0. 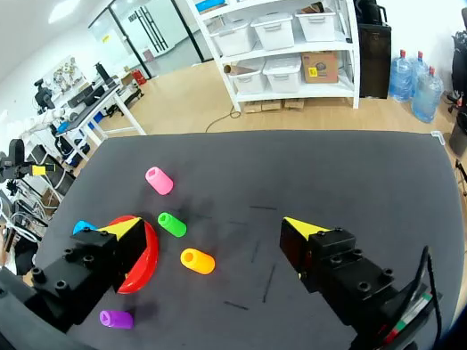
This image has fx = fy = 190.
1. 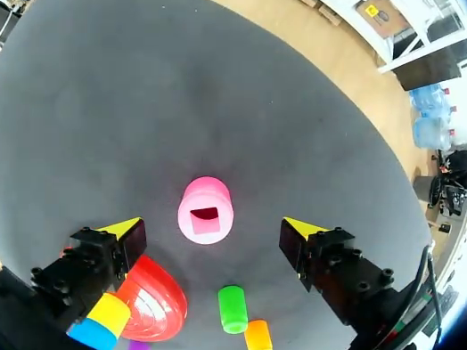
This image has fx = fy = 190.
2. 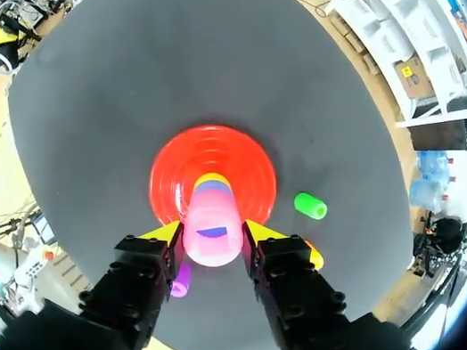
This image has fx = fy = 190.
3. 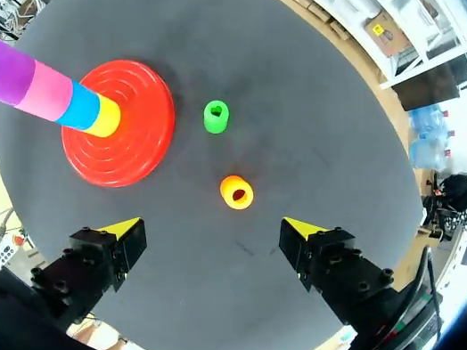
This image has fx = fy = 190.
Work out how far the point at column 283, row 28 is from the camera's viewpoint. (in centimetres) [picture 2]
23.7 cm
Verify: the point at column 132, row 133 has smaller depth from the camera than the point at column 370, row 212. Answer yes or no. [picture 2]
yes
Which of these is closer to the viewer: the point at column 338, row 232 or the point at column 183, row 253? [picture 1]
the point at column 338, row 232
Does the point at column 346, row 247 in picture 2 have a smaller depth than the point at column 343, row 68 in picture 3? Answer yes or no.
no
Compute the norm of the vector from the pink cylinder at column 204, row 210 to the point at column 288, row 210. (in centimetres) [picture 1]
9.2 cm
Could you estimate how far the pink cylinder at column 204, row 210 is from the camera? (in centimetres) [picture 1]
11.6 cm
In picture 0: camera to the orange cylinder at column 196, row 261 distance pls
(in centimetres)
23.2 cm
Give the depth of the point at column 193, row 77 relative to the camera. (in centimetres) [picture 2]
23.6 cm
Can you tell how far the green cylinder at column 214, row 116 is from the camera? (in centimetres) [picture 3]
17.3 cm
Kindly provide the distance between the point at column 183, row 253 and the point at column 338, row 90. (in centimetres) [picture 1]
22.8 cm
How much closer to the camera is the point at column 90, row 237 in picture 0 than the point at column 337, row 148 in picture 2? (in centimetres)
20.8 cm
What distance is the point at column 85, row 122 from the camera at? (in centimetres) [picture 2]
22.3 cm
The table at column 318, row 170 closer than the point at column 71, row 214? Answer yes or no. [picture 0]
yes
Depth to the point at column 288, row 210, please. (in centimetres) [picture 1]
17.4 cm
